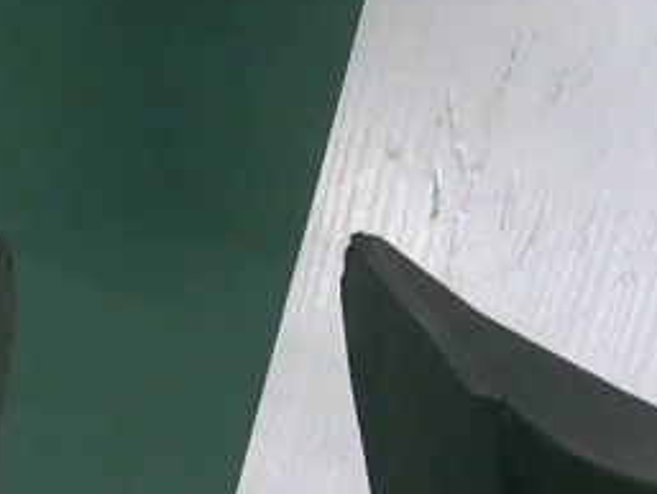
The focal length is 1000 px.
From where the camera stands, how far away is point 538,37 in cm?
27.6

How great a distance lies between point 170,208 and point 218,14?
5.5 centimetres

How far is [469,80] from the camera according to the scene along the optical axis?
10.88 inches

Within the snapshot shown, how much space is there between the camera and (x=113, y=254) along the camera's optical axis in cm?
27.3

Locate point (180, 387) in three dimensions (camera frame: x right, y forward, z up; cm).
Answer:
(-4.2, 28.4, -3.9)

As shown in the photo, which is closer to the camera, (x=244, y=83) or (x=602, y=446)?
(x=602, y=446)

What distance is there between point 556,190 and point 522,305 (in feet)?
0.111

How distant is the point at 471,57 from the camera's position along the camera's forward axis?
0.275m

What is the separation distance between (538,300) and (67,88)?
0.144 m

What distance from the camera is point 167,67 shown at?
263 mm

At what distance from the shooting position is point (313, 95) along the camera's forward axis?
27.1cm

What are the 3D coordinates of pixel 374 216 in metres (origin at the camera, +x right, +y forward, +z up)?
(0.012, 0.281, 0.009)

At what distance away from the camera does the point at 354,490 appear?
0.981ft

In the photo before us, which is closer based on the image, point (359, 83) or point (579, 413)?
point (579, 413)

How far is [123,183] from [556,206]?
12.0 centimetres

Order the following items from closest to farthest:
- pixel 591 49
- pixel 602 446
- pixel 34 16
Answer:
pixel 602 446
pixel 34 16
pixel 591 49

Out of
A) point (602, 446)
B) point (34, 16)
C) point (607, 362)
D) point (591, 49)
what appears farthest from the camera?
point (607, 362)

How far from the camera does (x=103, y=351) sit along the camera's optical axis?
0.278 meters

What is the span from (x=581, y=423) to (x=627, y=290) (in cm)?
22.2

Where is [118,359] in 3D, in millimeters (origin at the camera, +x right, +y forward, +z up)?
(-59, 280, -31)

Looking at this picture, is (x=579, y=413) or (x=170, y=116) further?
(x=170, y=116)

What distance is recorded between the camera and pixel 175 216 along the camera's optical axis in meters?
0.273
